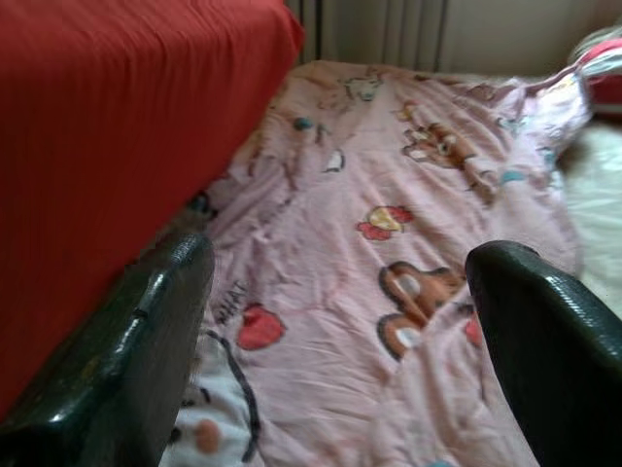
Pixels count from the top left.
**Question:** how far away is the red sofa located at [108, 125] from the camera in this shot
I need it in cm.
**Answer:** It's 22.3 cm away.

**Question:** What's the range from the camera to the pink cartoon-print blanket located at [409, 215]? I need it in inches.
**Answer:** The pink cartoon-print blanket located at [409, 215] sits about 26.4 in away.

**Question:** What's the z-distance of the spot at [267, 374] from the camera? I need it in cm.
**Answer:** Roughly 43.6 cm from the viewpoint.

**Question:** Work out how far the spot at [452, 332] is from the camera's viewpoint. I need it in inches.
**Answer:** 17.7 in or so.

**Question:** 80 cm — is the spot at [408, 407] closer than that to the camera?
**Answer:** Yep

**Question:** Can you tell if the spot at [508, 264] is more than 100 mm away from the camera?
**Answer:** Nope

